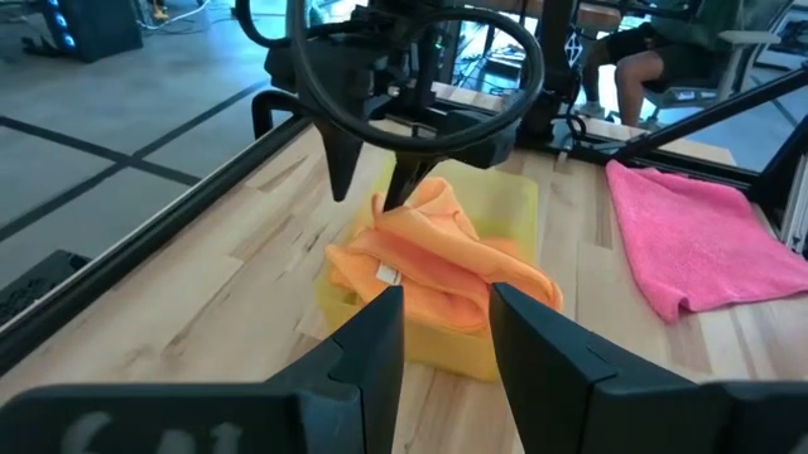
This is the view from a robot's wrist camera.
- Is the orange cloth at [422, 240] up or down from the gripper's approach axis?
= down
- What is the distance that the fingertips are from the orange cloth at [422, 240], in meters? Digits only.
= 0.205
